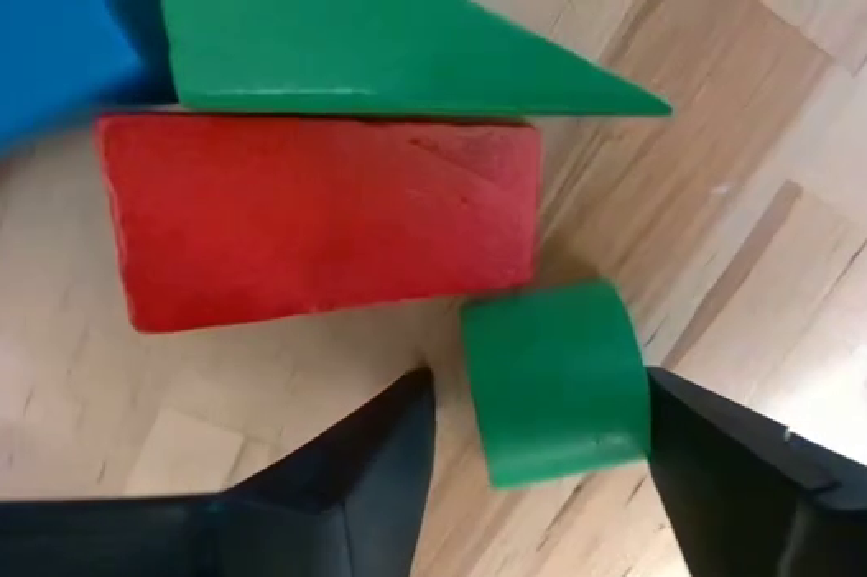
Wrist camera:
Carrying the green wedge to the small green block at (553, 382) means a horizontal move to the right in the frame.
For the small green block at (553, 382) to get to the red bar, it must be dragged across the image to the left.
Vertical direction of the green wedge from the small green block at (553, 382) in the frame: up
